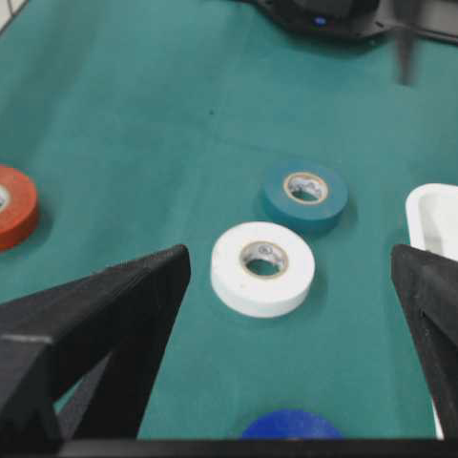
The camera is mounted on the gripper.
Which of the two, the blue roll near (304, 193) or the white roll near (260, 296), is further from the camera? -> blue roll
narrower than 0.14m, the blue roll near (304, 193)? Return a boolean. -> True
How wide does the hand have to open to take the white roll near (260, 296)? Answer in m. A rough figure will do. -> 0.07
